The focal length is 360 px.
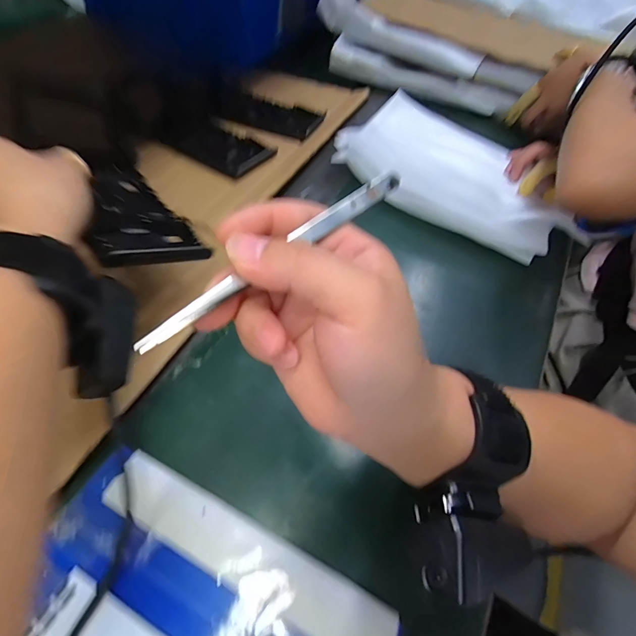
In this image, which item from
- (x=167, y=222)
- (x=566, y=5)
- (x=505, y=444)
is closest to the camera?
(x=505, y=444)

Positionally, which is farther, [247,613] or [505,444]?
[247,613]

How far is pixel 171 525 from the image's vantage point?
0.222 m

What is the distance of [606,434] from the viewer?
231 mm

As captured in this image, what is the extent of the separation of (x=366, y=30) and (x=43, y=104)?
18.51 inches

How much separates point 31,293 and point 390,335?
0.152m

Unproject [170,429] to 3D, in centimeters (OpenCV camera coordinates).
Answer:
(-10.6, 8.0, 26.1)

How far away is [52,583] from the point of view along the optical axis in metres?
0.202

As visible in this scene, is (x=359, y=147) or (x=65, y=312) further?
(x=359, y=147)

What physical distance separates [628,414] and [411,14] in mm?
750

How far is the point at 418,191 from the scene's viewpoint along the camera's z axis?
417 millimetres

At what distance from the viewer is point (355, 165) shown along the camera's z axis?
405 millimetres

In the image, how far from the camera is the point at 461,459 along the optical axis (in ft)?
0.535

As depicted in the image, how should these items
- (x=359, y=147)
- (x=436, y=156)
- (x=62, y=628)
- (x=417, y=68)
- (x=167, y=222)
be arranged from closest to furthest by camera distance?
1. (x=62, y=628)
2. (x=167, y=222)
3. (x=359, y=147)
4. (x=436, y=156)
5. (x=417, y=68)

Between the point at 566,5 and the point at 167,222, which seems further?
the point at 566,5

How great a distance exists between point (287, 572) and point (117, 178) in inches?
12.76

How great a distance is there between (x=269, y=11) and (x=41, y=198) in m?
0.606

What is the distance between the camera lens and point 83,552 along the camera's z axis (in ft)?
0.694

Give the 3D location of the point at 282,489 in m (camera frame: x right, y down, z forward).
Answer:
(-0.024, 0.117, 0.246)

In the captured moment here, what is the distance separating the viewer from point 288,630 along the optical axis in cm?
20.0

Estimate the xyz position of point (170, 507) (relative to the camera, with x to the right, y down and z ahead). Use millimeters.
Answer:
(-93, 119, 228)

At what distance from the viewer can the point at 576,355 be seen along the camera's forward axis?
0.505m

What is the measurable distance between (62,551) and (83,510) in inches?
0.86
